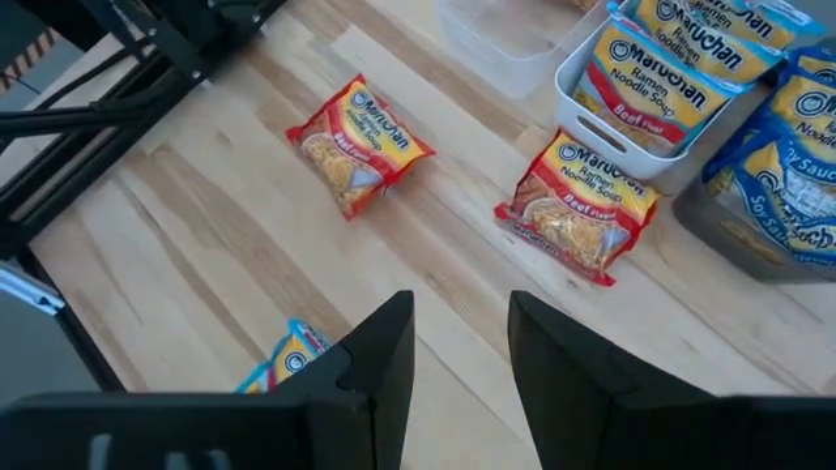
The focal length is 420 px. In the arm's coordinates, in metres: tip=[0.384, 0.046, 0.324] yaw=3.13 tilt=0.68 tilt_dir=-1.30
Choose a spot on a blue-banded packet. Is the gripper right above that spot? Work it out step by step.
Blue-banded packet: pixel (297, 350)
Where the gripper would land: (507, 349)
Error right in the picture ≈ -0.193 m
Error up in the picture ≈ -0.004 m
Picture right, in the arm's axes = (cos(yaw), sin(yaw)) = (cos(3.13), sin(3.13)) = (-1.000, 0.012)
Picture up, in the arm's axes = (-sin(yaw), cos(yaw)) = (-0.012, -1.000)
Move = error right × picture right + error up × picture up = -0.193 × (-1.000, 0.012) + (-0.004) × (-0.012, -1.000) = (0.193, 0.002) m
Target = tip + move = (0.384, 0.046) + (0.193, 0.002) = (0.577, 0.048) m
Length of the move = √(0.193² + 0.002²) = 0.193 m
Lined up (within 0.02 m)? 0.193 ≥ 0.02, so no
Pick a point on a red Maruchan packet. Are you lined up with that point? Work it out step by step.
Red Maruchan packet: pixel (579, 210)
Where the gripper would land: (507, 349)
Error right in the picture ≈ 0.076 m
Error up in the picture ≈ 0.130 m
Picture right, in the arm's axes = (cos(yaw), sin(yaw)) = (cos(3.13), sin(3.13)) = (-1.000, 0.012)
Picture up, in the arm's axes = (-sin(yaw), cos(yaw)) = (-0.012, -1.000)
Move = error right × picture right + error up × picture up = 0.076 × (-1.000, 0.012) + 0.130 × (-0.012, -1.000) = (-0.078, -0.129) m
Target = tip + move = (0.384, 0.046) + (-0.078, -0.129) = (0.306, -0.083) m
Length of the move = √((-0.078)² + (-0.129)²) = 0.151 m
Lined up (within 0.02 m)? 0.151 ≥ 0.02, so no
